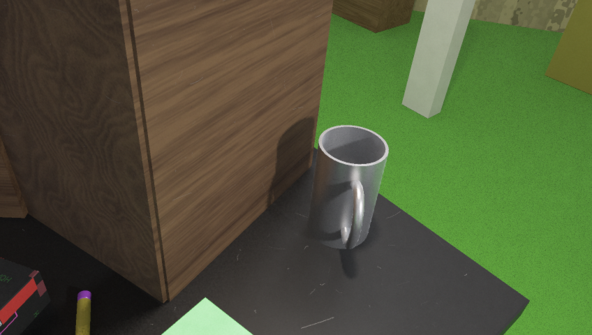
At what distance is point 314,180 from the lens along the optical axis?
0.48 meters

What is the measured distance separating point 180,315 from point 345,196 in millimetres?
186

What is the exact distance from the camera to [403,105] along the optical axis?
2.50 metres

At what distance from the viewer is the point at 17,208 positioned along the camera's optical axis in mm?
485

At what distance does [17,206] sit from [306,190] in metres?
0.31

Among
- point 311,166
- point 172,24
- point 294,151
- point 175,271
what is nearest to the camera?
point 172,24

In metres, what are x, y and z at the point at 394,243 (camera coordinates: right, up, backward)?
(0.107, -0.083, -0.513)

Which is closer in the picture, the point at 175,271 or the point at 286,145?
the point at 175,271

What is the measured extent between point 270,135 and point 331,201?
0.09 metres

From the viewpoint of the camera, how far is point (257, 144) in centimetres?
46.0

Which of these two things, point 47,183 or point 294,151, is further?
point 294,151

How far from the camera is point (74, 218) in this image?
1.453 ft

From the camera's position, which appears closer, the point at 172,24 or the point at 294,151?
the point at 172,24

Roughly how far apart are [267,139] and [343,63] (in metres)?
2.45

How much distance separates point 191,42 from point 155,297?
24.1cm

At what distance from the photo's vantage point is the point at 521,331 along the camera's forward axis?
1.46m

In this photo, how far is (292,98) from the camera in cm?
48.5

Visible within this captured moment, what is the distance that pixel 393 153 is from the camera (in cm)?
214.8

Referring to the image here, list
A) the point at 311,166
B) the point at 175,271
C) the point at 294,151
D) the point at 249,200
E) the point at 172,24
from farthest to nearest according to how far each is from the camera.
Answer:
the point at 311,166, the point at 294,151, the point at 249,200, the point at 175,271, the point at 172,24

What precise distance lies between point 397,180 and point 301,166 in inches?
58.13

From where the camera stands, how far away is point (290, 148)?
53.0 cm

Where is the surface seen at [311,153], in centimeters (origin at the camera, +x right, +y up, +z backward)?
(2.0, 1.8, -59.3)

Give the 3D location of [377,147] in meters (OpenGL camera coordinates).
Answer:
(0.082, 0.020, -0.479)
